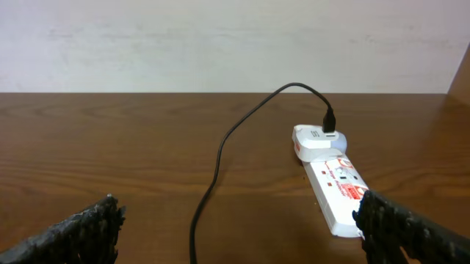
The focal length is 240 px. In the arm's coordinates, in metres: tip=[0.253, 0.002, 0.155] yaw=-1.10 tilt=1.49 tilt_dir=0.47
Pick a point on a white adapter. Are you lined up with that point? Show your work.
White adapter: pixel (338, 184)
Where the gripper would land, going straight down: below the image
Gap right in the image: about 0.132 m
Gap up in the image: about 0.164 m
Image right, in the arm's axes = (cos(yaw), sin(yaw)) = (cos(-1.10), sin(-1.10)) = (0.454, -0.891)
Image up, in the arm's axes = (-sin(yaw), cos(yaw)) = (0.891, 0.454)
Move = gap right * image right + gap up * image up = 0.132 * (0.454, -0.891) + 0.164 * (0.891, 0.454) = (0.206, -0.043) m
New position = tip + move = (0.253, 0.002) + (0.206, -0.043) = (0.459, -0.041) m
Length of the move = sqrt(0.206^2 + (-0.043)^2) = 0.210 m
Lined up (within 0.02 m)? 0.210 >= 0.02, so no
